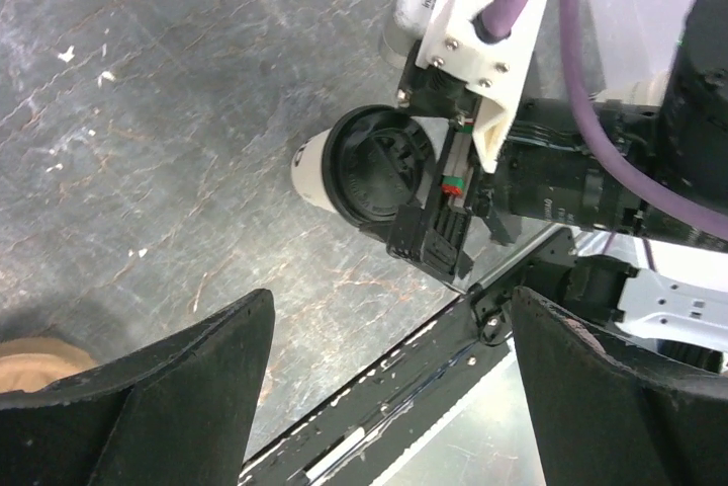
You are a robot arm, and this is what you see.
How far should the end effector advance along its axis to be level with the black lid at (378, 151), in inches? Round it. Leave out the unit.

6

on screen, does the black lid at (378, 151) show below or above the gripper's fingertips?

above

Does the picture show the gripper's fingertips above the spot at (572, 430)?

yes

